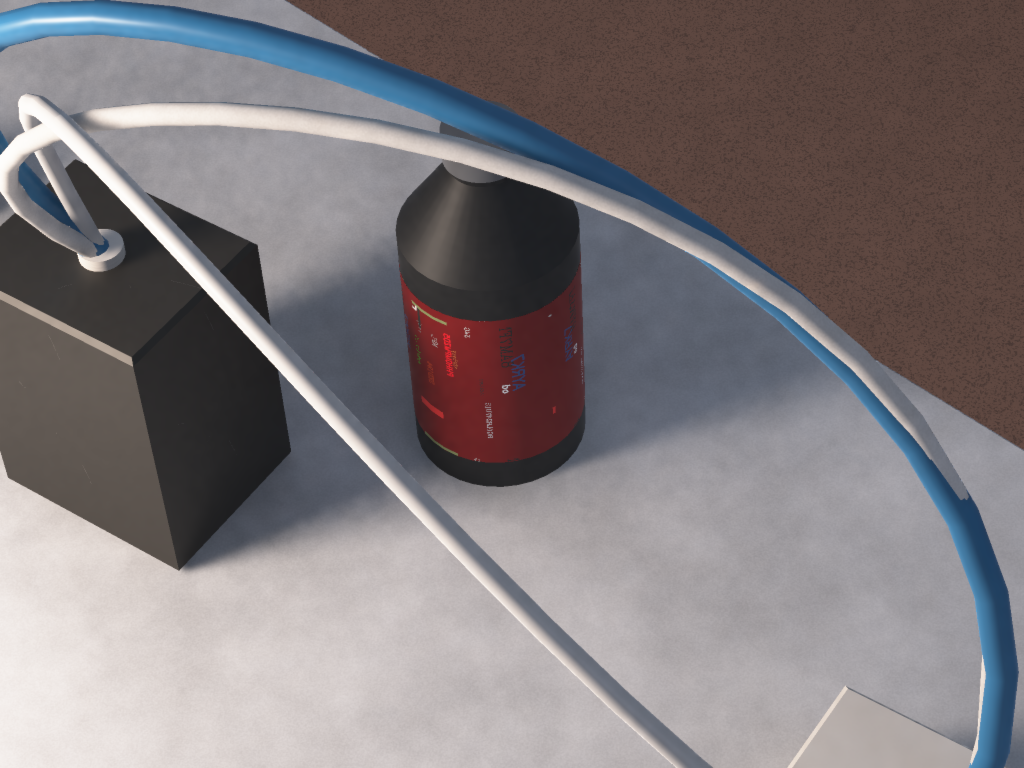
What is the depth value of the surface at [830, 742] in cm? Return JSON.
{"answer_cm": 87.6}
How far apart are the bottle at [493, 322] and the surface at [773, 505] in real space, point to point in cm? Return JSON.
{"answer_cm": 14.3}
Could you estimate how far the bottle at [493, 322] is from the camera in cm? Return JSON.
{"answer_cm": 94.3}
